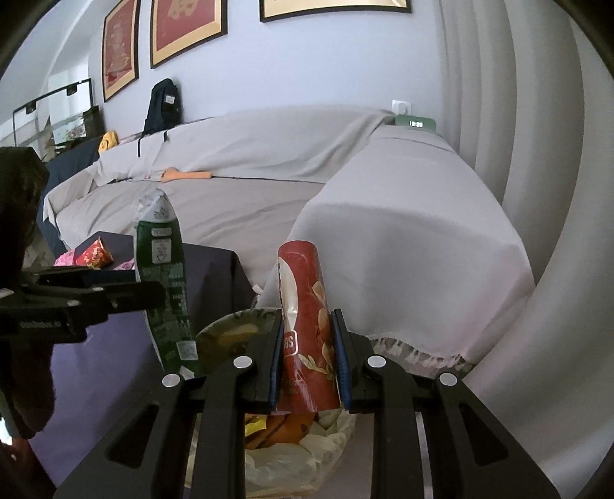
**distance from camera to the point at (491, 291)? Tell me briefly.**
Looking through the camera, the point at (491, 291) is about 21.8 centimeters away.

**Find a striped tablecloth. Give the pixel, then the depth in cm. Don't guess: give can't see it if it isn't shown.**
can't see it

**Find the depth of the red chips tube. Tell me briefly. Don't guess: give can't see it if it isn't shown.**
Relative to the camera, the red chips tube sits at a depth of 9.9 centimeters.

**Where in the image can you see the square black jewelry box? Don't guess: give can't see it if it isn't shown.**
can't see it

